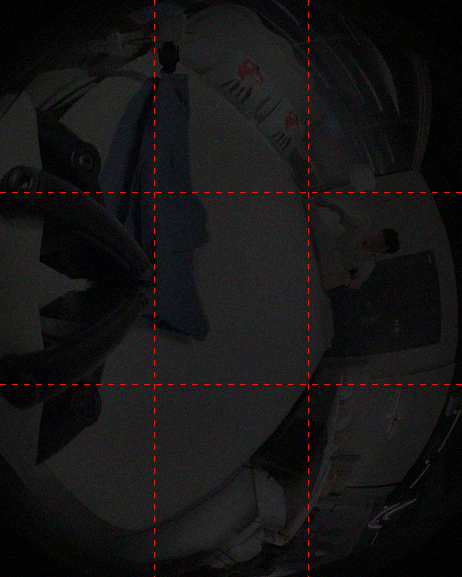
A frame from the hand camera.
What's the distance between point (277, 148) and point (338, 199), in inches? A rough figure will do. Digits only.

74

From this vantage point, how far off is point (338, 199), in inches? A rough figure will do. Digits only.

85

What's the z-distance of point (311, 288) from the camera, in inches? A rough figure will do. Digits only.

30

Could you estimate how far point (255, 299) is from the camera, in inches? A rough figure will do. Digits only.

14

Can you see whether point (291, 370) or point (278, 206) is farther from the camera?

point (278, 206)

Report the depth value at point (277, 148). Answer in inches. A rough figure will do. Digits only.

37

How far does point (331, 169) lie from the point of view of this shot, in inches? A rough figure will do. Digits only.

70

